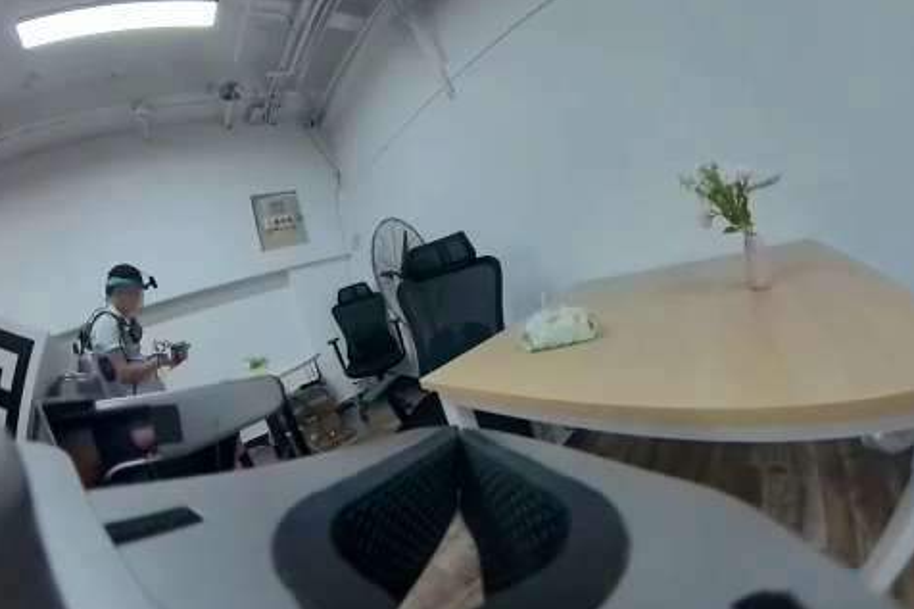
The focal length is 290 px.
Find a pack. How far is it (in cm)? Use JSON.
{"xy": [559, 331], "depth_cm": 60.9}
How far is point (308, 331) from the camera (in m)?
2.49
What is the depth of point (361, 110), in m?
2.21
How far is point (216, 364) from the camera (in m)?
1.94
